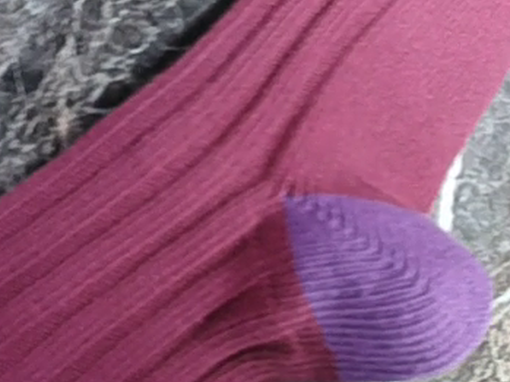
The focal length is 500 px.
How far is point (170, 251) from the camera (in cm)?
9.9
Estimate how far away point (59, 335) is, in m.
0.089
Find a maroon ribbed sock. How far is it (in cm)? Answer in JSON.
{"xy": [231, 245], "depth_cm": 10.3}
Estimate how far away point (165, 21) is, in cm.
10.8
